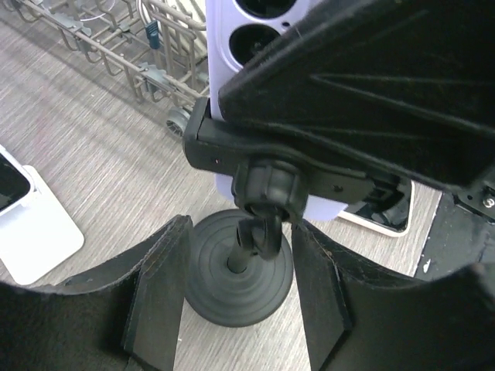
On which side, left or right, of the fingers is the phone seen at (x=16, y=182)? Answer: Left
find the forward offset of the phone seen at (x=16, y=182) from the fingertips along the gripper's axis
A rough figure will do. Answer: 7 centimetres
